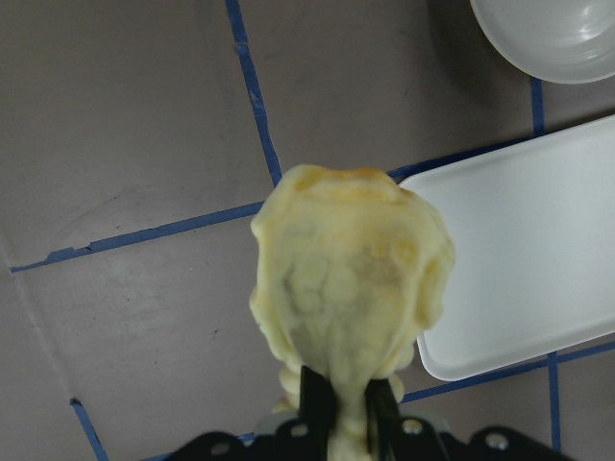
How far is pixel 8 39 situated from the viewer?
33.9 cm

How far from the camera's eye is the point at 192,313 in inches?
16.51

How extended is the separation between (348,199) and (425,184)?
0.259m

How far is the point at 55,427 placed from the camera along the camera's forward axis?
44.4cm

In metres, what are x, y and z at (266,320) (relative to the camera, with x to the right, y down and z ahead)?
(-0.015, 0.032, 0.158)

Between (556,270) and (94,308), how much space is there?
17.36 inches

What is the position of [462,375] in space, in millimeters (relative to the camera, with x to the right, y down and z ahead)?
(158, 149, 460)

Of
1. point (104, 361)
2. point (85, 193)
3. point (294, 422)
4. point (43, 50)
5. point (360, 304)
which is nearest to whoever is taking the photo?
point (294, 422)

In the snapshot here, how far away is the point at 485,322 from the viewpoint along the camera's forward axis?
0.447 m

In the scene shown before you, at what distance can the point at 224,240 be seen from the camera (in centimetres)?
40.1

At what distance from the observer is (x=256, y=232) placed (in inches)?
6.56

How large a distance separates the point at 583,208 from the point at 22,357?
1.795 ft

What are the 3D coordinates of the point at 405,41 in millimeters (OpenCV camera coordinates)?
(78, -154, 364)

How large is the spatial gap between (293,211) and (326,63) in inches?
9.55

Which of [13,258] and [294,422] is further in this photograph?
[13,258]

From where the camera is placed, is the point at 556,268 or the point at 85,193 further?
the point at 556,268

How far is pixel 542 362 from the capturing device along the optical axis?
469 mm

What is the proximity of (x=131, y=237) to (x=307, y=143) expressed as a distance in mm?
175

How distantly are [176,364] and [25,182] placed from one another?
0.211 meters

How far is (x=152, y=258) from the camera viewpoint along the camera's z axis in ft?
1.313

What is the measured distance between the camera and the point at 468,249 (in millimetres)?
422

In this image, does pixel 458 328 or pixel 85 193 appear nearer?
pixel 85 193

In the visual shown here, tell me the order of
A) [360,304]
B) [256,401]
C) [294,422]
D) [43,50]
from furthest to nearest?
1. [256,401]
2. [43,50]
3. [360,304]
4. [294,422]
